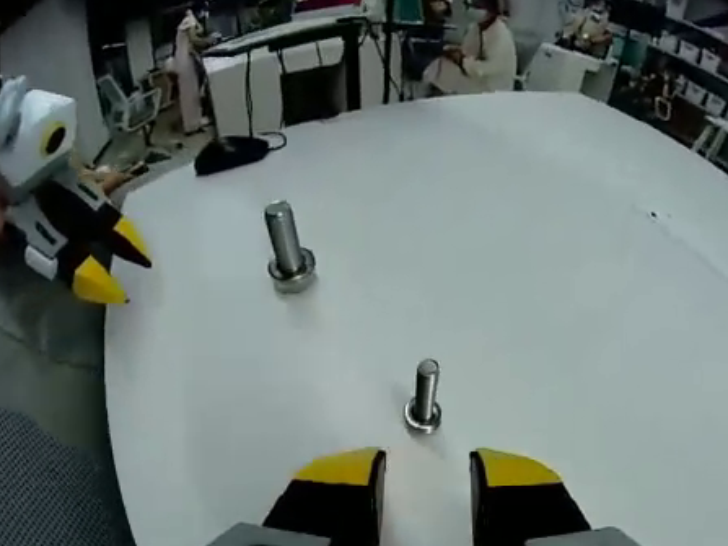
So how far away from us is pixel x=160, y=405 in this picture in centimetres?
19.6 centimetres
How far is it from pixel x=460, y=158 over to pixel x=442, y=302 in centimetres?
25.2 centimetres
What depth does the camera see pixel x=414, y=149 at in centimetres?
44.2 centimetres
How distant is pixel x=346, y=380 from pixel x=609, y=217 in centimetres?
33.6 centimetres
For pixel x=346, y=380 and pixel x=442, y=302, whose distance to the camera is larger?
pixel x=442, y=302
How far would I have to move to get from pixel x=448, y=375 to pixel x=160, y=405 in a straight line in centimetres?
19.9 centimetres
Relative to the camera, is pixel x=609, y=217 nearer than pixel x=460, y=158? Reply YES or NO.
YES
